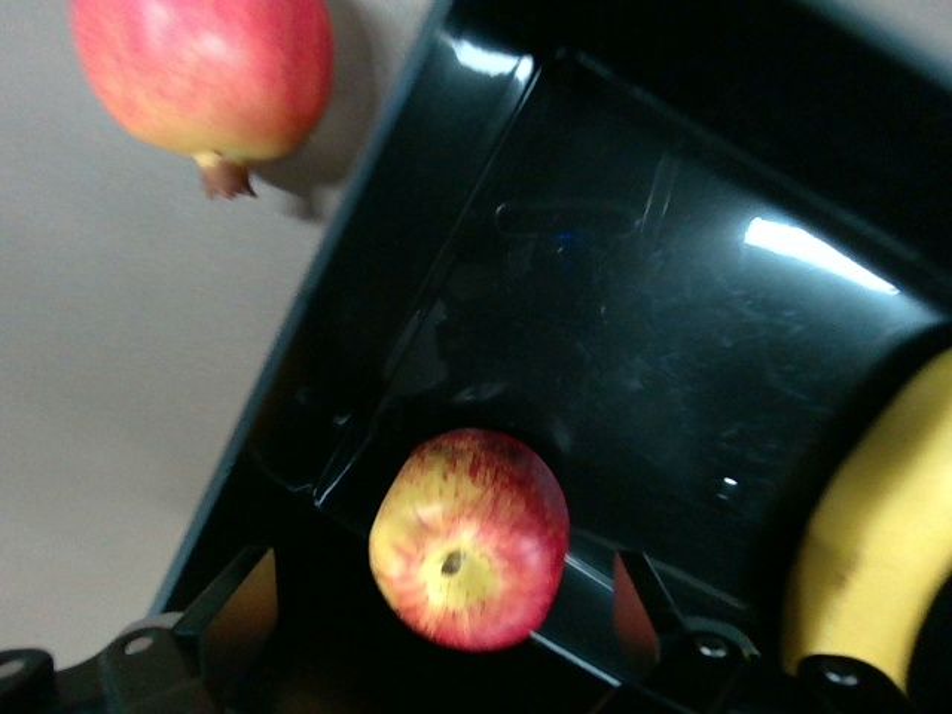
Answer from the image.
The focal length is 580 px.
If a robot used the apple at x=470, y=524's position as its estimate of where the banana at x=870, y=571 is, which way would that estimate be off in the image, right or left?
left

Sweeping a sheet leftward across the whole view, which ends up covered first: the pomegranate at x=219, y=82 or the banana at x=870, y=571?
the banana

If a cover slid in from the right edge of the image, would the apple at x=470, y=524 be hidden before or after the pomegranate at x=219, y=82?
before

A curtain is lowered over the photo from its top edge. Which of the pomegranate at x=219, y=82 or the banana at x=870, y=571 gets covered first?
the pomegranate

